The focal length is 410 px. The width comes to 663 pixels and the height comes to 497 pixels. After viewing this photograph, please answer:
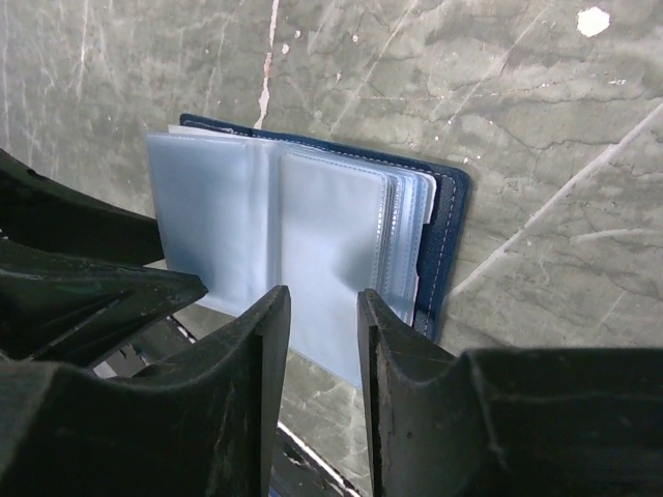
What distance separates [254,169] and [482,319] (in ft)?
0.355

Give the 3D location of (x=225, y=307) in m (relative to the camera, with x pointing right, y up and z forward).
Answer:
(-0.060, -0.033, 0.216)

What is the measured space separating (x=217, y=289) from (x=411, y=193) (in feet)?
0.395

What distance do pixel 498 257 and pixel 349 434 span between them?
4.91 inches

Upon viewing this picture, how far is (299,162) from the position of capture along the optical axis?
161 mm

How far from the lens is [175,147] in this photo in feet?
0.604

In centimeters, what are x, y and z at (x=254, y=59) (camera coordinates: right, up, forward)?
(-3.8, 8.3, 18.1)

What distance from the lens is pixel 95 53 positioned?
0.881 feet

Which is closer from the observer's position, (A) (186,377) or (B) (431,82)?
(A) (186,377)

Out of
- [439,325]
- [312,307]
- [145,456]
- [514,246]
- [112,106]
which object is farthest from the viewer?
[112,106]

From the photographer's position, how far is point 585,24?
10.5cm

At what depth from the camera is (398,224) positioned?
5.71 inches

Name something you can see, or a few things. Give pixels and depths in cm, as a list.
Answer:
- sleeves (312, 227): 16.7 cm

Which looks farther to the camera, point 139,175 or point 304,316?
point 139,175

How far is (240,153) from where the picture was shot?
172mm

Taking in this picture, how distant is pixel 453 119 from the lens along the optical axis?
0.437ft

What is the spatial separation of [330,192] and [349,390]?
0.100 meters

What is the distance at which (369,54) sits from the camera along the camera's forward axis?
0.146m
